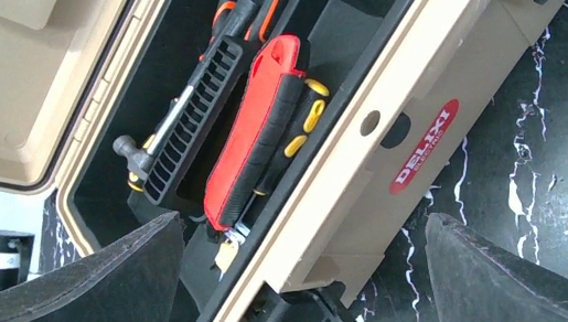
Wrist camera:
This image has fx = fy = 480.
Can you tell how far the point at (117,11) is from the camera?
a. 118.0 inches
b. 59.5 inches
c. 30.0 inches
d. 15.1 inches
d
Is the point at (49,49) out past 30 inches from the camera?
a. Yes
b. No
b
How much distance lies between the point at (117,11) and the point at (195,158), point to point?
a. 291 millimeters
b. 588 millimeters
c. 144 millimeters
c
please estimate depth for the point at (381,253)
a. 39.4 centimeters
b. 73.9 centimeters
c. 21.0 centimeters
a
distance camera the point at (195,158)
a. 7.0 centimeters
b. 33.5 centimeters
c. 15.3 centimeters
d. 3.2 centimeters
b
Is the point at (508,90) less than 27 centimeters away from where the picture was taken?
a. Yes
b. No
b
